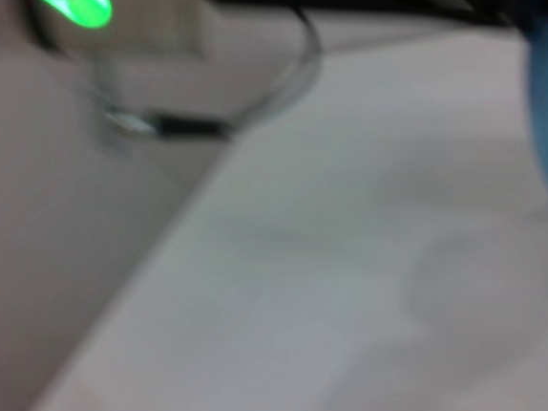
What depth does the camera see pixel (155, 367) at? Give it in mm. 528 mm.
distance from camera to pixel (179, 79)? Give it in mm. 913 mm.
Looking at this photo, what's the depth of pixel (409, 219)? Give it in mm. 417 mm.
Calculate the distance from pixel (409, 219) to pixel (179, 79). Give it in mm. 591 mm.
Please tell me the depth of pixel (484, 162) as seen from the camera. Give it in mm. 402 mm.
Which one is closer up, pixel (277, 227) or pixel (384, 261)? Pixel (384, 261).
